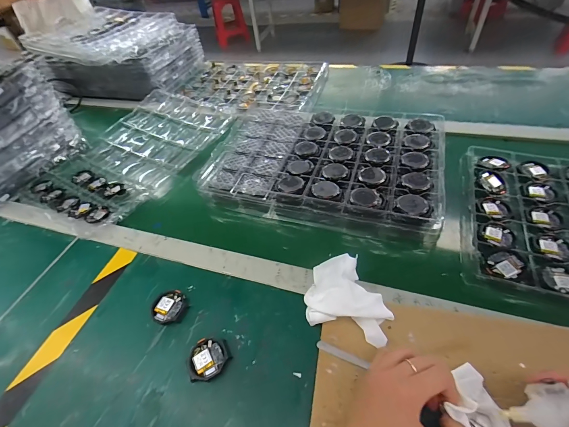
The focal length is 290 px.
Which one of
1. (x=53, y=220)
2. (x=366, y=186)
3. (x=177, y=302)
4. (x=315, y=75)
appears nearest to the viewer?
(x=177, y=302)

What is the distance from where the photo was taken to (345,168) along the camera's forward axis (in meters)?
0.53

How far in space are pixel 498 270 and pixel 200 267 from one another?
438 millimetres

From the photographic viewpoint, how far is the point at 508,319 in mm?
360

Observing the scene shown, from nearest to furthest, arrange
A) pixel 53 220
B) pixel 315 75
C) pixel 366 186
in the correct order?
1. pixel 366 186
2. pixel 53 220
3. pixel 315 75

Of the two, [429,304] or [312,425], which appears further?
[429,304]

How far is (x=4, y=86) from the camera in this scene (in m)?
0.62

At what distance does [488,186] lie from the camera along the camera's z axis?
1.663 feet

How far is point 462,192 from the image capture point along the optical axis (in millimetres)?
508

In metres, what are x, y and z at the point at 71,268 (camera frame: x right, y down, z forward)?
(-0.368, 0.094, 0.498)

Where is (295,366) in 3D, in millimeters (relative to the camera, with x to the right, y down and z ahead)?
(13, 189, 356)

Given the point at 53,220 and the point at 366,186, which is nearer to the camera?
the point at 366,186

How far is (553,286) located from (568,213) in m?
0.15

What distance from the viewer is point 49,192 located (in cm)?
64.0

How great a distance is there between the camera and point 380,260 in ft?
1.73

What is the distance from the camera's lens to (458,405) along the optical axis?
0.27 m

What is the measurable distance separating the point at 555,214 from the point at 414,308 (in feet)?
0.96

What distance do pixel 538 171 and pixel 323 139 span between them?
392 millimetres

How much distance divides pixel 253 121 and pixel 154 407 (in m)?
0.58

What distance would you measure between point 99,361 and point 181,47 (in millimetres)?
928

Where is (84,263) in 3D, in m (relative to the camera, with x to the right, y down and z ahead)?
(-0.345, 0.087, 0.498)

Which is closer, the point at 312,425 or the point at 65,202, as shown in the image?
the point at 312,425

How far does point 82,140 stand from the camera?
0.78 metres
